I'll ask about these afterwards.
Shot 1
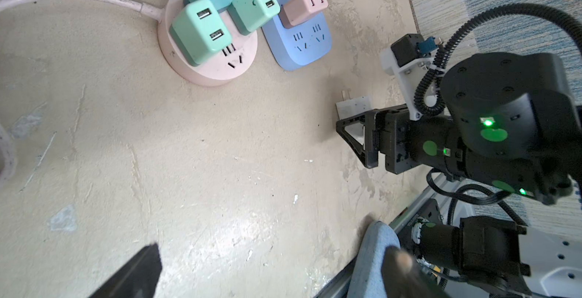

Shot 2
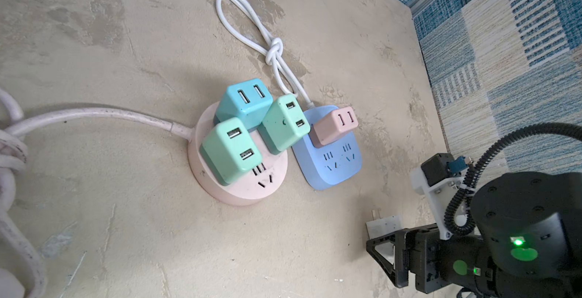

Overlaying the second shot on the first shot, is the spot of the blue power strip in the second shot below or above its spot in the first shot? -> below
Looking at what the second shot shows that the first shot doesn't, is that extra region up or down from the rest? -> up
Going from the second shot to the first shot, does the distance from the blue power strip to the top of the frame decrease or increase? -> decrease
